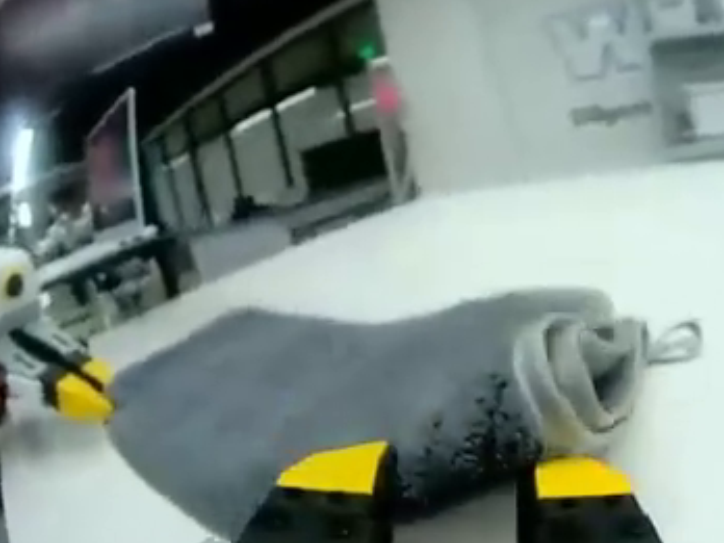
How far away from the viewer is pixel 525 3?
2.227 metres

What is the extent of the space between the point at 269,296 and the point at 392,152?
2.532 metres

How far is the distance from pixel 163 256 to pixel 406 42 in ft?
8.202

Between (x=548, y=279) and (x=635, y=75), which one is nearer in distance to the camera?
(x=548, y=279)

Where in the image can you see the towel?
(352, 385)

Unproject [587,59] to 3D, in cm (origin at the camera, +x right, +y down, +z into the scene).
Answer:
(130.0, -126.6, 215.1)

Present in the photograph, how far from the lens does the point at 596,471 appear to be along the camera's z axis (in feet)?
0.277

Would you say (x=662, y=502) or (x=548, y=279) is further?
(x=548, y=279)

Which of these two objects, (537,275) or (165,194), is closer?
(537,275)

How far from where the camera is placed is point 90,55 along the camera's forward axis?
2.082 ft

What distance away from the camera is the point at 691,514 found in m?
0.113

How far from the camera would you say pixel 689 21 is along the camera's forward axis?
1362 mm

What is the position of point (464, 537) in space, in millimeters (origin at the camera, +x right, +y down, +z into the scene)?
(37, 108, 152)

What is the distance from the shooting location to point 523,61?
237.7cm

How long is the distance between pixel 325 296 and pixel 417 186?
2.575 m

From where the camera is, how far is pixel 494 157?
267.2 cm

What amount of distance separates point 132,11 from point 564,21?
246.1 centimetres

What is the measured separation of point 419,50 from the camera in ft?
8.800
